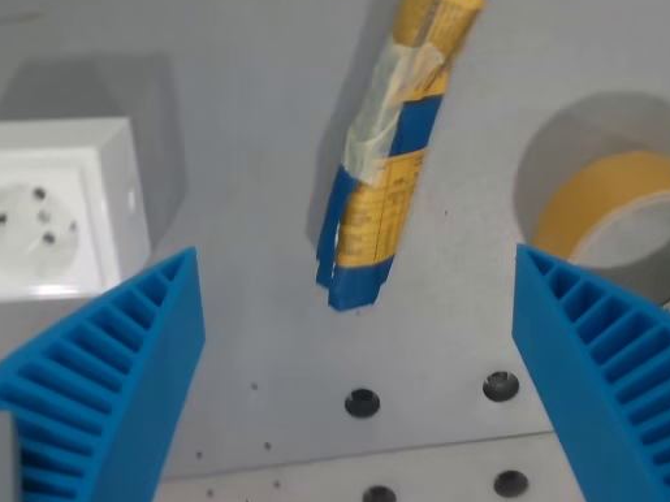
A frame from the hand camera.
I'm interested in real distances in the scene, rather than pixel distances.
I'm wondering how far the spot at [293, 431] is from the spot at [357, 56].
approximately 19.3 cm
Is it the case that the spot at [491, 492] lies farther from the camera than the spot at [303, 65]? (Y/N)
Y
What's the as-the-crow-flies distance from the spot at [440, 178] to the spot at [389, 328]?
approximately 7.9 cm
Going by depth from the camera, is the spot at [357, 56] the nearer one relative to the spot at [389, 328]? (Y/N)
Y
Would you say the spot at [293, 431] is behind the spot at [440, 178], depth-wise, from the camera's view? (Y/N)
Y
